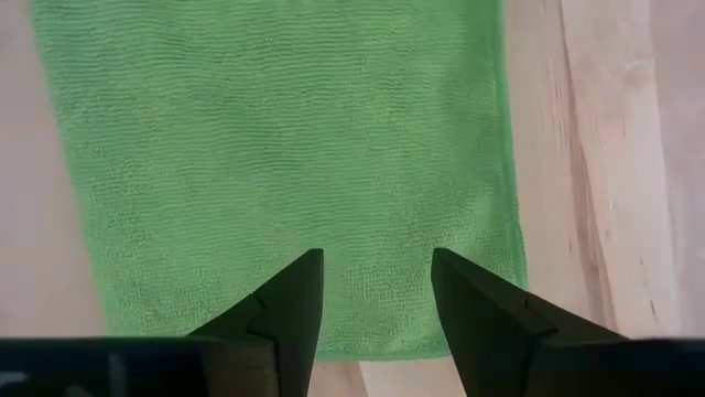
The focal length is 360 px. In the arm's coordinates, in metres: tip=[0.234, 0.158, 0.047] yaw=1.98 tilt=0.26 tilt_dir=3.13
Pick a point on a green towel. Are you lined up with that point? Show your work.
Green towel: at (284, 126)
Where the gripper would land: (358, 220)
Error right in the picture ≈ -0.035 m
Error up in the picture ≈ 0.046 m
Picture right, in the arm's axes = (cos(yaw), sin(yaw)) = (cos(1.98), sin(1.98)) = (-0.398, 0.917)
Picture up, in the arm's axes = (-sin(yaw), cos(yaw)) = (-0.917, -0.398)
Move = error right × picture right + error up × picture up = -0.035 × (-0.398, 0.917) + 0.046 × (-0.917, -0.398) = (-0.028, -0.050) m
New position = tip + move = (0.234, 0.158) + (-0.028, -0.050) = (0.206, 0.108) m
Length of the move = √((-0.028)² + (-0.050)²) = 0.057 m
Lined up (within 0.02 m)? 0.057 ≥ 0.02, so no
